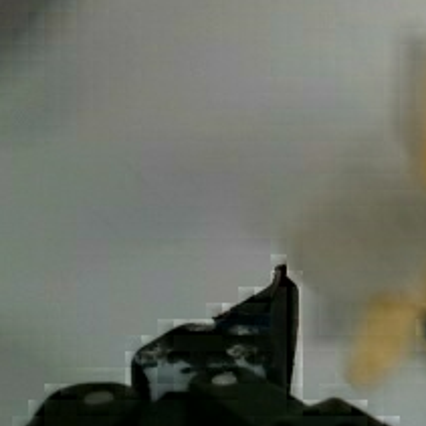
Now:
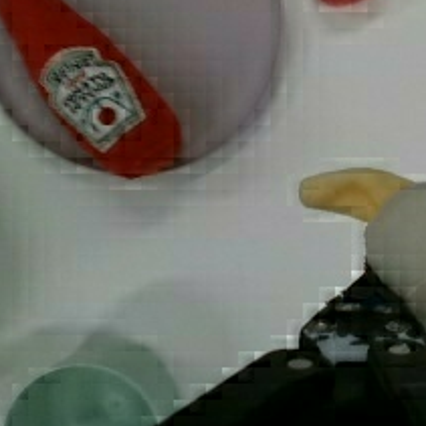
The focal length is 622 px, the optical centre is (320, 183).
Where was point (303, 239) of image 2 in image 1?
out of view
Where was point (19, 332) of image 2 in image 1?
out of view
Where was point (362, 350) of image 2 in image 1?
on the gripper
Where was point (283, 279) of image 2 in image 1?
out of view
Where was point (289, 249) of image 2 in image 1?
out of view
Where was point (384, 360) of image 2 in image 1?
on the gripper
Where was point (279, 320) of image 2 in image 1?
out of view
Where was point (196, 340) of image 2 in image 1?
out of view
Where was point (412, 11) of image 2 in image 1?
out of view
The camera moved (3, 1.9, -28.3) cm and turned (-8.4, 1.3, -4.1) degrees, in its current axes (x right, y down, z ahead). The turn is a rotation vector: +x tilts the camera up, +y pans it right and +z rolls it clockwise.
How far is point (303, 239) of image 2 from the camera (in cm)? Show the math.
In image 1: out of view, so can't triangulate
Depth by eye ~ 50.3 cm
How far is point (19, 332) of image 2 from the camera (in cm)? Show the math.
In image 1: out of view, so can't triangulate
Depth by eye ~ 51.0 cm
